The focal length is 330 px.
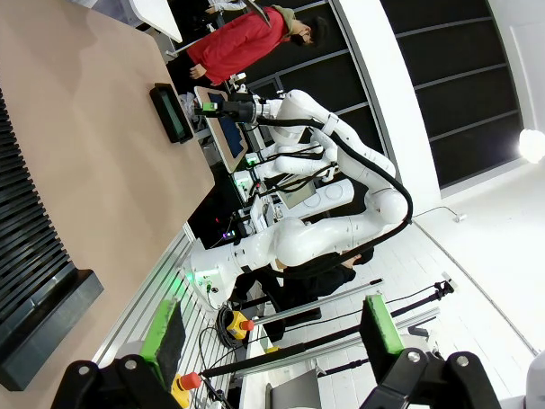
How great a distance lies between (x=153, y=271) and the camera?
83.4 centimetres

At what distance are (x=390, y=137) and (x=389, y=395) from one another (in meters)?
4.89

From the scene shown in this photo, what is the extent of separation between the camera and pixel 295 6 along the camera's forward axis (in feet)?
13.66

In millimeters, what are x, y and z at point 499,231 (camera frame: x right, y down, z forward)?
(2941, 330, 3501)

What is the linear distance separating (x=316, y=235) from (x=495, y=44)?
5519 mm

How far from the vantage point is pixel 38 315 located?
0.25m

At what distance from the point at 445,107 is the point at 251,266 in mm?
4809

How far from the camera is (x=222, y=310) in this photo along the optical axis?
1.09m

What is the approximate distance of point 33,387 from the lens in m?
0.22

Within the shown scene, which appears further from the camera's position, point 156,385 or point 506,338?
point 506,338

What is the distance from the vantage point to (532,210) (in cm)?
346.7

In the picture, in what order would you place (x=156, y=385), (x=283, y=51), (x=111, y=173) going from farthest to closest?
(x=283, y=51) > (x=111, y=173) > (x=156, y=385)

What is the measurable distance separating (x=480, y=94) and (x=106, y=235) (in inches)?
224.55

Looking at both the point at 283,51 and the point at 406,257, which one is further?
the point at 283,51

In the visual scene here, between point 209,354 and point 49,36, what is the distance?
0.93m

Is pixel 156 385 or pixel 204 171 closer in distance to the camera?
pixel 156 385

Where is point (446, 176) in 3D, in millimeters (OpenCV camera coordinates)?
(2907, -482, 4916)

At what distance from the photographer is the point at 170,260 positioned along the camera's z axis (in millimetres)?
935

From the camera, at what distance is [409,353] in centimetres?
10.3

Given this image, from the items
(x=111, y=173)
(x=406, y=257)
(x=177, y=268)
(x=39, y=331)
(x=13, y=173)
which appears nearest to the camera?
(x=39, y=331)

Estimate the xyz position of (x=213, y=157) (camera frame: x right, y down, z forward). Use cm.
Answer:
(-49.8, -39.7, 271.5)

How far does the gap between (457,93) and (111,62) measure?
524.7cm

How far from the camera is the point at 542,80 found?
11.624ft
